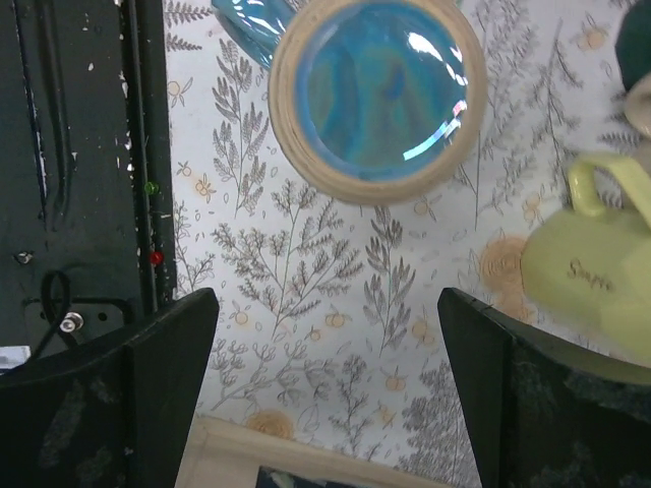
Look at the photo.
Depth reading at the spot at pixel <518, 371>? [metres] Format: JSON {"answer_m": 0.089}
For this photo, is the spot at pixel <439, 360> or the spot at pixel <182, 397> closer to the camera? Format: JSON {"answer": "spot at pixel <182, 397>"}
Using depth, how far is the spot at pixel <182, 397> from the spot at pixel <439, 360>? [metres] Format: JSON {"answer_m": 0.224}
